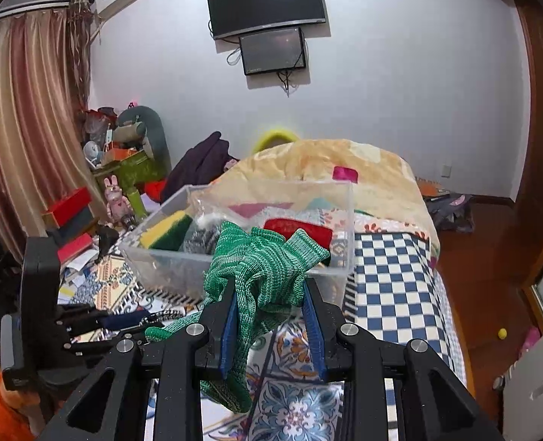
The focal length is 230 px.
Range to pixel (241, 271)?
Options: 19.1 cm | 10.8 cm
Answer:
10.8 cm
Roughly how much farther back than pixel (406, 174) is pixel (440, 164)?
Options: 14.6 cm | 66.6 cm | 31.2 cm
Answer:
66.6 cm
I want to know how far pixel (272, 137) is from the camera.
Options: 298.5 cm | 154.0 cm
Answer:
154.0 cm
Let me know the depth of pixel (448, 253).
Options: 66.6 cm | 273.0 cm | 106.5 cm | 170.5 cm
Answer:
106.5 cm
